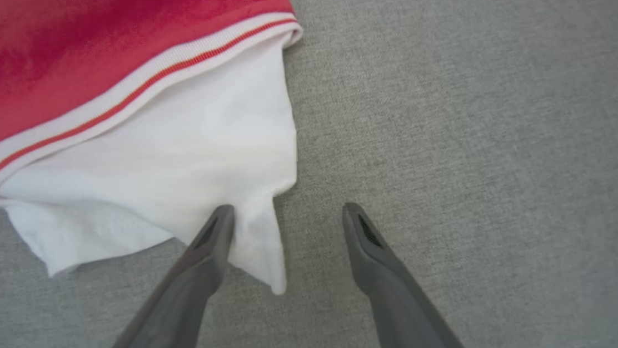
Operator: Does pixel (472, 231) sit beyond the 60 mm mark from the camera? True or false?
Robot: True
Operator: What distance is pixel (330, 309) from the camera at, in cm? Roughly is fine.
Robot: Looks like 10 cm.
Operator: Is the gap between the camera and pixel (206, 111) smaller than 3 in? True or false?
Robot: False
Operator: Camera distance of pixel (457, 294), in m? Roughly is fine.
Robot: I'd say 0.10 m.
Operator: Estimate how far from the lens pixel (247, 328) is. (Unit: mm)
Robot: It's 96 mm away.
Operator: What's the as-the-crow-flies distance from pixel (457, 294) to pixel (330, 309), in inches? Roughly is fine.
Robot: Estimated: 2 in.
